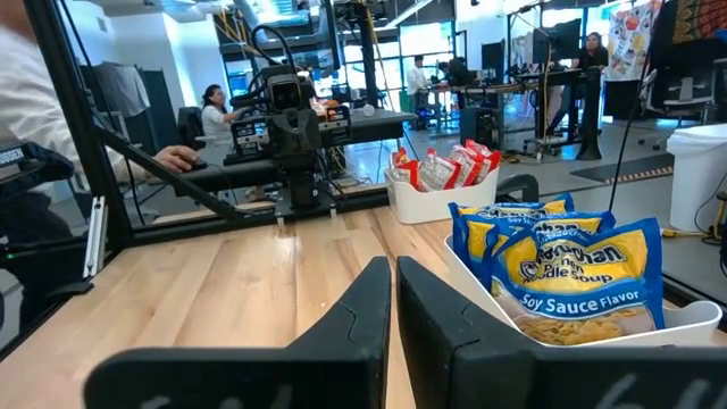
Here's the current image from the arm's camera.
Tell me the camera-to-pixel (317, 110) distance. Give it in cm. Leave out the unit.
60.6
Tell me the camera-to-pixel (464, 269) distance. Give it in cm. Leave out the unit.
32.0
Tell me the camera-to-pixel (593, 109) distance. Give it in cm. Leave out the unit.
342.6
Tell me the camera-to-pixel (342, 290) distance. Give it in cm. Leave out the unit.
46.7
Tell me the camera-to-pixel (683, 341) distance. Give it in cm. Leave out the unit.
24.1
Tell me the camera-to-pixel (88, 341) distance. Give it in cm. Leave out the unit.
41.8
